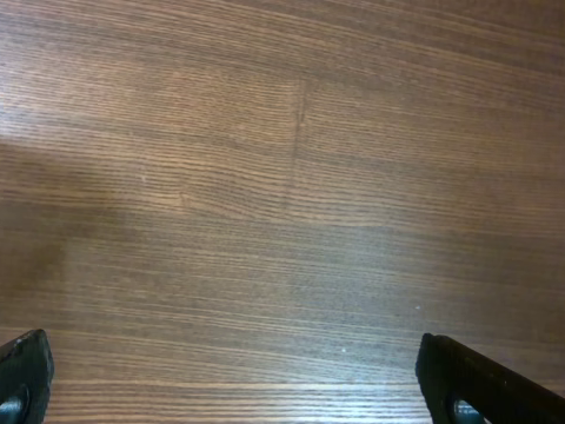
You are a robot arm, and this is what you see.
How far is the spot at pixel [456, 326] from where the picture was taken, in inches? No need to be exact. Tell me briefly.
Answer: Looks like 13 in.
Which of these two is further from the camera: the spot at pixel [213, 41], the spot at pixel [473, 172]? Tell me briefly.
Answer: The spot at pixel [473, 172], by depth.
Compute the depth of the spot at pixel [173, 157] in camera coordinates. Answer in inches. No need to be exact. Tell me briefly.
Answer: About 10 in.
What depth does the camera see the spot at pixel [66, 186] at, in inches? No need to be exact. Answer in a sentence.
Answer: The depth is 9 in.
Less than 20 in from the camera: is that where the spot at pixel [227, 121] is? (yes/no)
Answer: Yes
